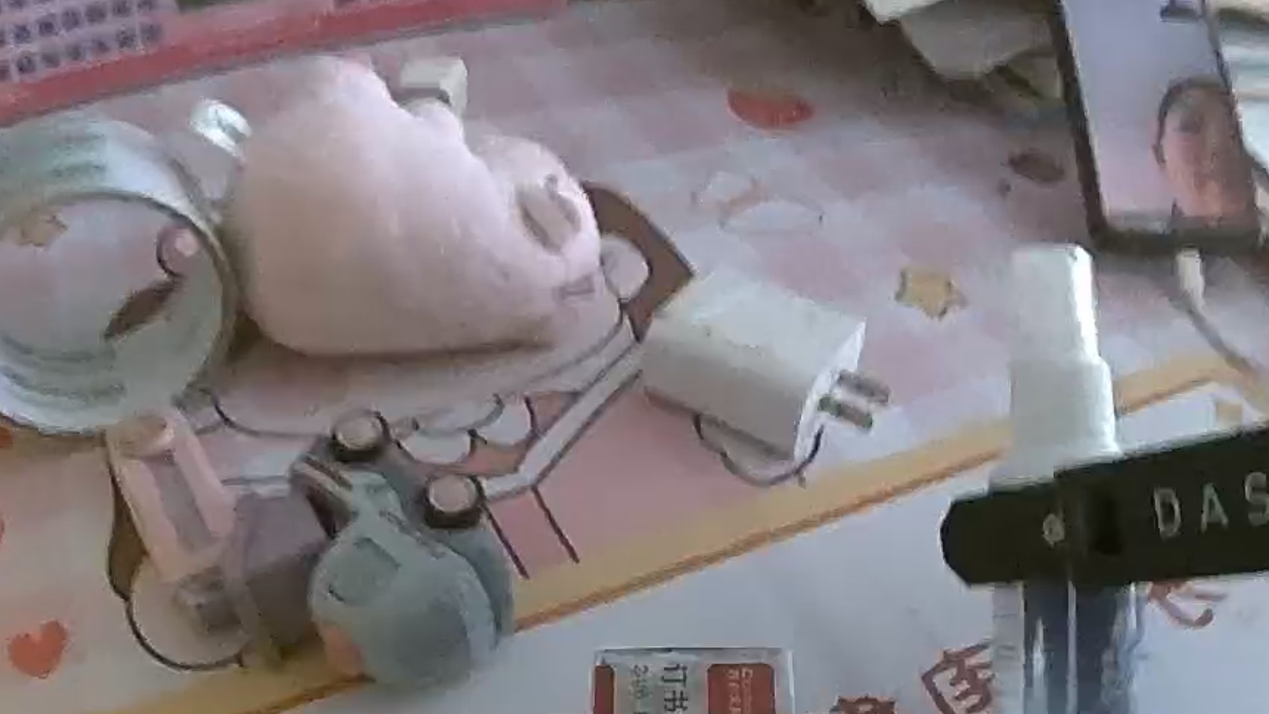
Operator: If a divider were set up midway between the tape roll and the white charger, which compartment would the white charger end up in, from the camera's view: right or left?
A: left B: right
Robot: B
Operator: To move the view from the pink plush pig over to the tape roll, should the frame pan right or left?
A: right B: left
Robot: B
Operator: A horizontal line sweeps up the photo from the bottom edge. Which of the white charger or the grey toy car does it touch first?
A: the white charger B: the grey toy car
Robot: B
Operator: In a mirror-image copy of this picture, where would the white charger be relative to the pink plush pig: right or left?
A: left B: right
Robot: A
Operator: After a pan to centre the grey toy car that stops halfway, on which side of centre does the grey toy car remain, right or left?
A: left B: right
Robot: A
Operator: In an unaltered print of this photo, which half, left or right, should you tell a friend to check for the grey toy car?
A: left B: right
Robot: A
